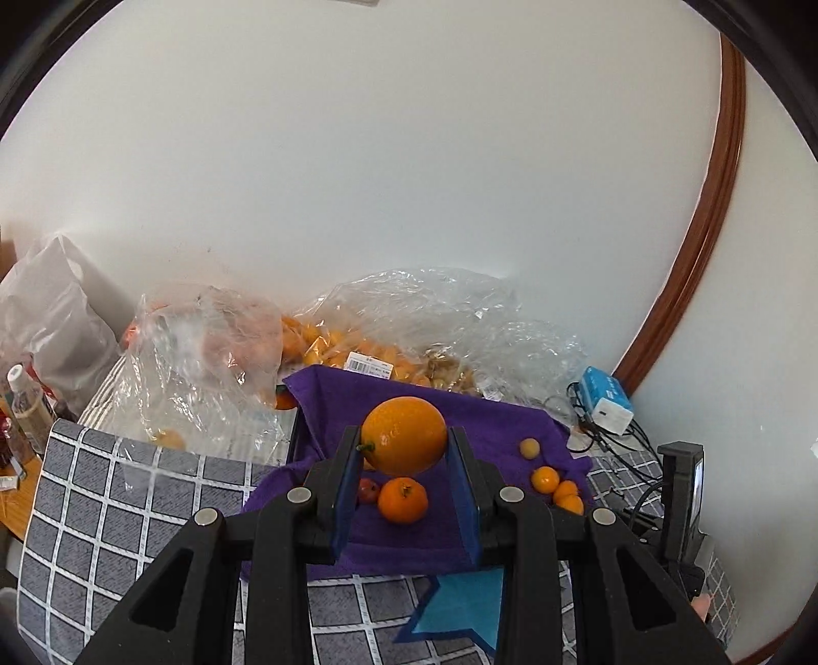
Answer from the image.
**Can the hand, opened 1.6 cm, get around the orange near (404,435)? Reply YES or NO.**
NO

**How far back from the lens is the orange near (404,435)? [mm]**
106 mm

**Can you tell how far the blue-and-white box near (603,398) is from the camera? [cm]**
49 cm

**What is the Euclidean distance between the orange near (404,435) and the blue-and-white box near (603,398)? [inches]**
21 in

